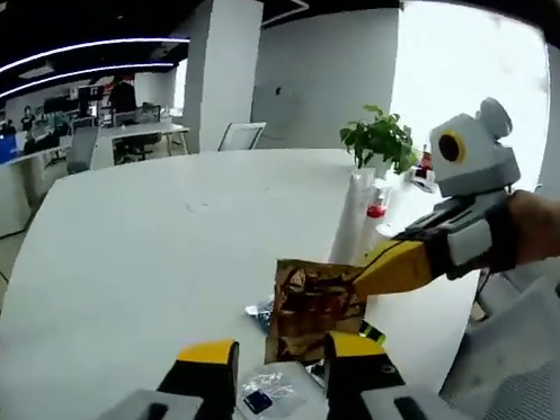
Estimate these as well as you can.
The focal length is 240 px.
Relative to the camera, the spot at (259, 363) sits at a depth of 223 mm.
In terms of distance to the camera, between the spot at (140, 131) and the spot at (108, 336) the larger belongs to the spot at (140, 131).
The spot at (89, 234) has a depth from the camera of 383 mm.
Measured in 3D, the distance from the spot at (259, 363) to the spot at (396, 343) is 187 mm.
The spot at (384, 329) and the spot at (286, 126) differ in depth, and the closer of them is the spot at (384, 329).
The spot at (396, 343) has a depth from the camera of 259 mm.
